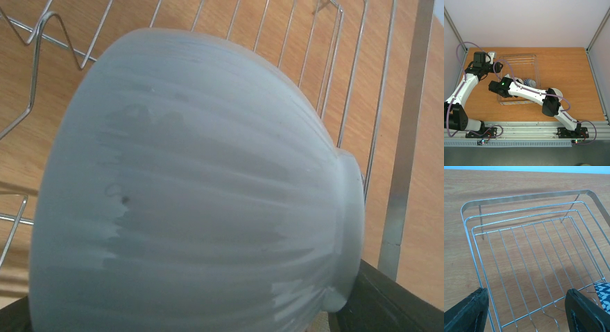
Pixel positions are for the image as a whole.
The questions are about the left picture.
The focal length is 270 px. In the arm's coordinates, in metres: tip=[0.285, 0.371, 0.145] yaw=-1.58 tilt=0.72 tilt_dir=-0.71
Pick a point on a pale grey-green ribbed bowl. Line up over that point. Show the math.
Pale grey-green ribbed bowl: pixel (201, 194)
Going straight down, the gripper lands at: (221, 260)
Error right in the picture ≈ -0.021 m
Error up in the picture ≈ 0.024 m
Picture right, in the arm's axes = (cos(yaw), sin(yaw)) = (cos(-1.58), sin(-1.58)) = (-0.009, -1.000)
Picture up, in the arm's axes = (-sin(yaw), cos(yaw)) = (1.000, -0.009)
Move = error right × picture right + error up × picture up = -0.021 × (-0.009, -1.000) + 0.024 × (1.000, -0.009) = (0.024, 0.021) m
Goal = tip + move = (0.285, 0.371) + (0.024, 0.021) = (0.309, 0.392) m
Distance to move = √(0.024² + 0.021²) = 0.032 m
Already lined up (within 0.02 m)? 0.032 ≥ 0.02, so no
